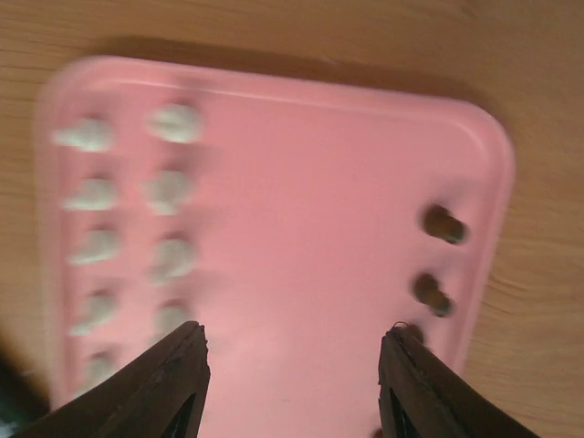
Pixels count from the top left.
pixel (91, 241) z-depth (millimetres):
179
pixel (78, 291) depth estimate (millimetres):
188
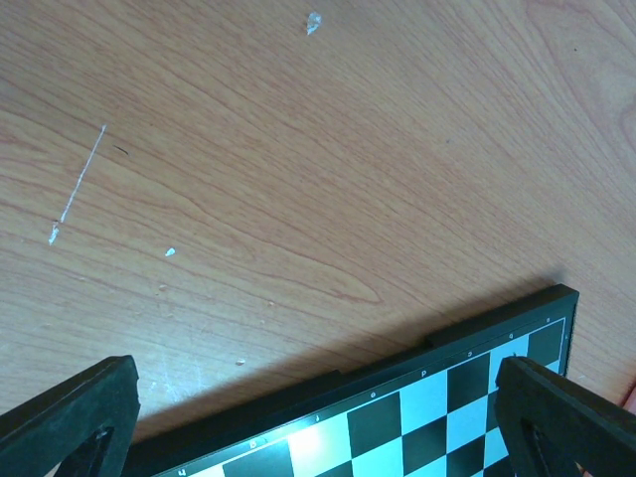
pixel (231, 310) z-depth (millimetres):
173
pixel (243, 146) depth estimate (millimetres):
156
